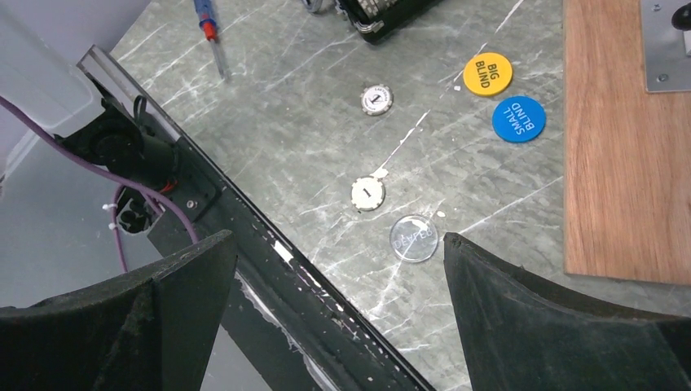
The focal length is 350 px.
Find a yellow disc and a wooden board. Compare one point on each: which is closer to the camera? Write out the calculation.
Yellow disc: pixel (488, 72), depth ≈ 38.1 cm
Wooden board: pixel (627, 182), depth ≈ 31.2 cm
Compare the depths: 31.2 < 38.1
Answer: wooden board
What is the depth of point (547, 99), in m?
0.361
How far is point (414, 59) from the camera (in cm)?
41.6
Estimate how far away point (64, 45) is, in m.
0.571
